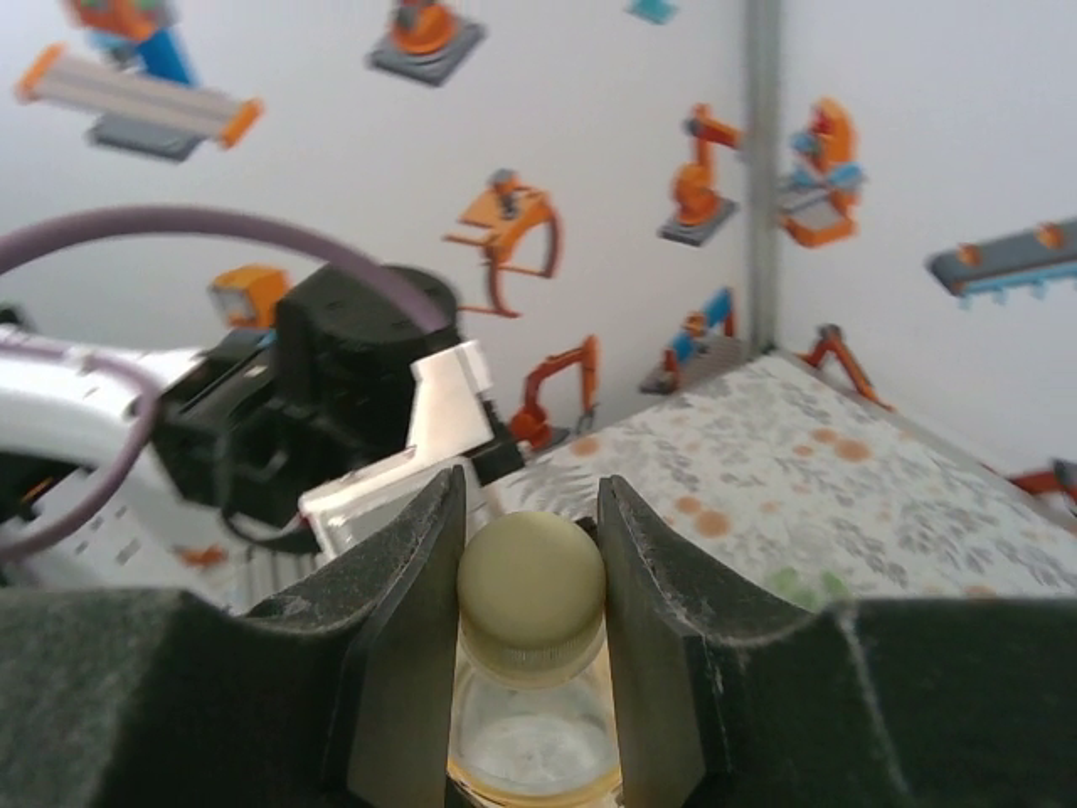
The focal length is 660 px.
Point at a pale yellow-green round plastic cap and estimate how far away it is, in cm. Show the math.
Location: (532, 573)
Edge pixels: (531, 512), (531, 687)
Size in pixels = 687 - 512 = 175 px
Real size ≈ 3.3 cm
Depth = focal length · real size / size in pixels = 660 · 3.3 / 175 = 12.4 cm
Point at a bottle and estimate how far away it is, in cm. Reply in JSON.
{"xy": [517, 657], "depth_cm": 12.3}
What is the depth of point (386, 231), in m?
0.741
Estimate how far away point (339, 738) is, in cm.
6.0
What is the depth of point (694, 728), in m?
0.060
